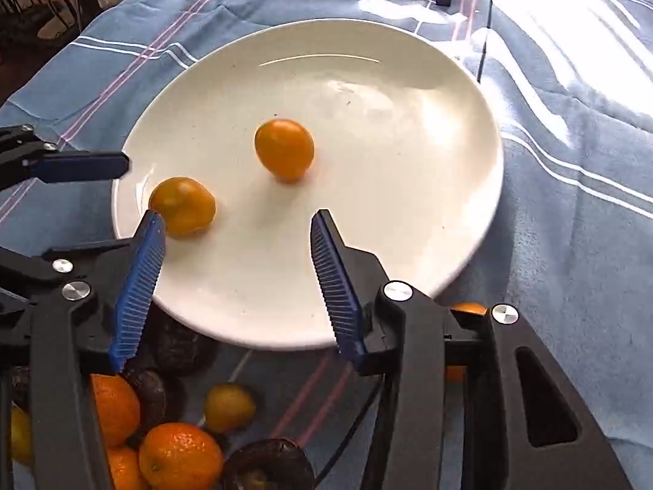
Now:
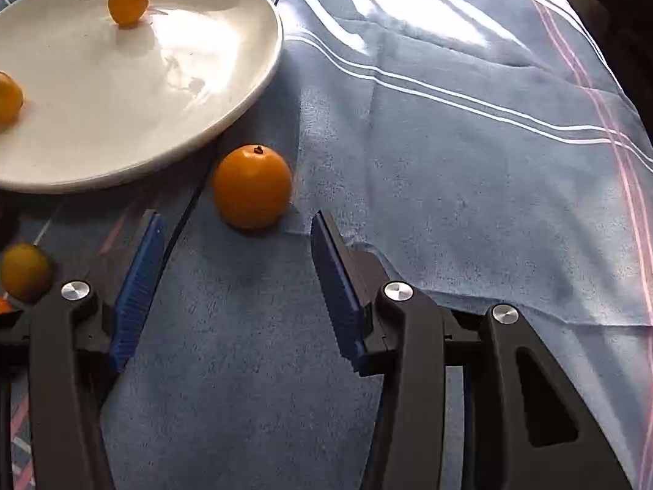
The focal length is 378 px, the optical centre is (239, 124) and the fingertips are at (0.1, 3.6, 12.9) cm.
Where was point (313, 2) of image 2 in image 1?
[516, 71]
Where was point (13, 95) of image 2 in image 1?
[205, 205]
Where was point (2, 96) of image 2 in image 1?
[193, 210]
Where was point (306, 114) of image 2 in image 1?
[518, 252]
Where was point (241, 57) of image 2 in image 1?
[454, 167]
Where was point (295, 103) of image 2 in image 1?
[504, 232]
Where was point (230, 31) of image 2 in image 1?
[438, 124]
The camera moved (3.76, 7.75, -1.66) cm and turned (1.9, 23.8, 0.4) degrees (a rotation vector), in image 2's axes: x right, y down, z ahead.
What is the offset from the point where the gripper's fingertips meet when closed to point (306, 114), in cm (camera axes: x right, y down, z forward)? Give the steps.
Match in image 1: (518, 252)
Lens distortion: too large to triangulate
Depth ≈ 21.3 cm
Right of the camera = (x − centre x) × depth ÷ focal length = (306 − 239) × 21.3 ÷ 378 = 3.8 cm
Down from the camera = (y − centre y) × depth ÷ focal length = (114 − 124) × 21.3 ÷ 378 = -0.6 cm
From the fingertips = (right, down, depth) − fingertips = (3.8, -0.6, 21.3) − (0.1, 3.6, 12.9) = (3.7, -4.2, 8.4) cm
Between the fingers? no
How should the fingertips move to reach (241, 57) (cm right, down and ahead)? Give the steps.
Match in image 1: (454, 167)
Lens distortion: large, but it has little effect on this depth
With the camera's turn undone = (454, 167) rotated by (-1.9, -23.8, -0.4) degrees = (278, 173)
Parallax in y = 173 − 57 = 116 px
Pixels from centre = 173 − 124 = 49 px
Depth = (focal length × move down − pixels from centre × move ahead) ÷ parallax = (378 × 7.75 − 49 × (-1.66)) ÷ 116 = (2929.5 − (-81.34)) ÷ 116 = 3010.84 ÷ 116 = 26.0 cm
Right of the camera = (x − centre x) × depth ÷ focal length = (241 − 239) × 26.0 ÷ 378 = 0.1 cm
Down from the camera = (y − centre y) × depth ÷ focal length = (57 − 124) × 26.0 ÷ 378 = -4.6 cm
From the fingertips = (right, down, depth) − fingertips = (0.1, -4.6, 26.0) − (0.1, 3.6, 12.9) = (0.0, -8.2, 13.1) cm
Between the fingers? no
